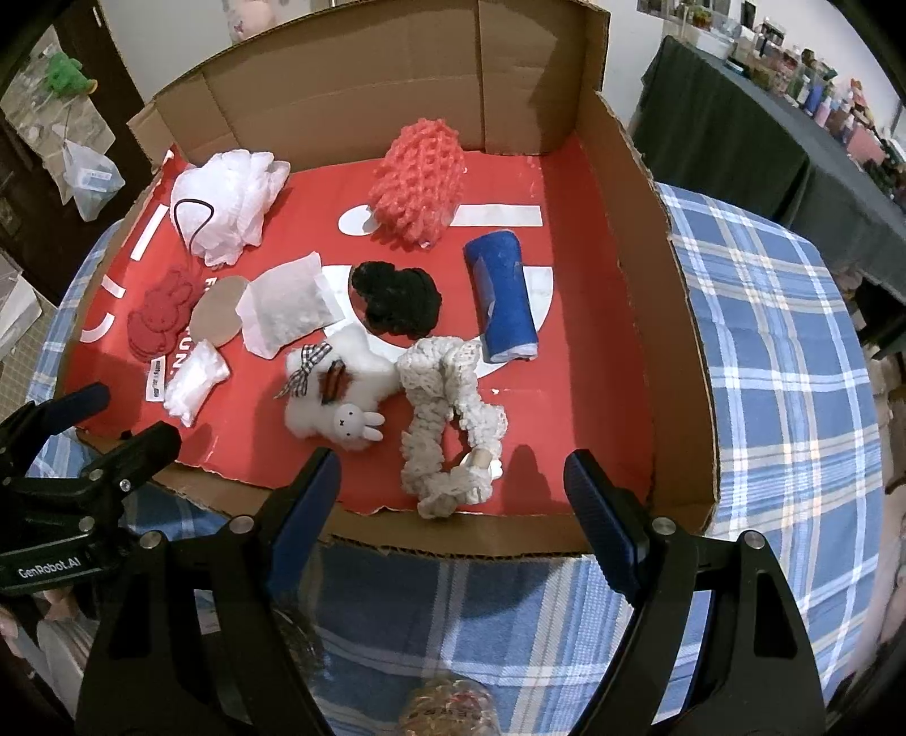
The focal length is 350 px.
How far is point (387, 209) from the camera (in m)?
0.174
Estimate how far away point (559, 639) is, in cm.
11.4
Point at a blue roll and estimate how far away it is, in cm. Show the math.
Location: (495, 254)
Edges: (479, 302), (527, 292)
Size in the image = √((527 − 479)² + (302 − 292)²) = 49 px
Real size ≈ 2.4 cm
Distance = focal length × real size / size in the image = 350 × 2.4 / 49 = 17.1 cm
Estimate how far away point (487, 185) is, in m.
0.225
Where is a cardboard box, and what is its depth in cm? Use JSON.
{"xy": [325, 88], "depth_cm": 18.6}
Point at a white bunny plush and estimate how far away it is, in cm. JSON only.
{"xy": [347, 420], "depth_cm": 14.4}
